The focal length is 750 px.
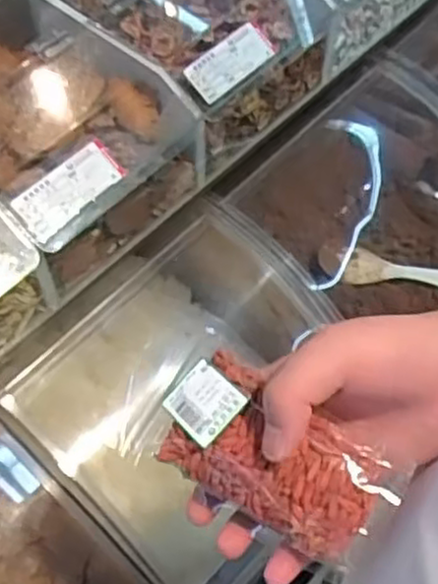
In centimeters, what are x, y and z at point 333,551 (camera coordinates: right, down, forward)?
(5.3, 12.1, 35.0)

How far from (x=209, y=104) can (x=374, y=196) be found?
16.55 inches

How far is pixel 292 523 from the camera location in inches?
13.88

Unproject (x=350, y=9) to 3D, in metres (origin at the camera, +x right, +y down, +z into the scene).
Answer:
(0.138, -0.298, 0.809)

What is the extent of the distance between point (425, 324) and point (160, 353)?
0.588 meters

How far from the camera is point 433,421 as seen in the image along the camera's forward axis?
1.189 ft

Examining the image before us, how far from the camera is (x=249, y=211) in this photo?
974mm

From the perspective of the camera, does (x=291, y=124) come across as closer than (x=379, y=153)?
Yes

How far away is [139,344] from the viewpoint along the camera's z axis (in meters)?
0.920

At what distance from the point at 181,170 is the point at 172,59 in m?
0.110

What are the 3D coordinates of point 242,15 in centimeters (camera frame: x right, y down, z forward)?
(2.3, -27.7, 76.2)

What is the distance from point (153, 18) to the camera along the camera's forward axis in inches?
29.79

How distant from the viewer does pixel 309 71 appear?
82.0 centimetres

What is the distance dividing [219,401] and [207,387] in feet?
0.033

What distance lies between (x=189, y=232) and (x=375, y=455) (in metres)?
0.470

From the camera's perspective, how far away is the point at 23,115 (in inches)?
27.35

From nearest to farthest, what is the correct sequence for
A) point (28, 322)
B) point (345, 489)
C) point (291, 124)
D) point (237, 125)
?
point (345, 489) < point (28, 322) < point (237, 125) < point (291, 124)

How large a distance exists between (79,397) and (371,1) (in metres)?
0.574

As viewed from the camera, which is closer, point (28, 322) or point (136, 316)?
point (28, 322)

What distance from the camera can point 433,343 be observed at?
0.359 meters

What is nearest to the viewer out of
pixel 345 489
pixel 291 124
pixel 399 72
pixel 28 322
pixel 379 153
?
pixel 345 489

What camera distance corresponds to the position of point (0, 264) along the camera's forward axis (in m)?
0.612

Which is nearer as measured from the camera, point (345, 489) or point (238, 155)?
point (345, 489)
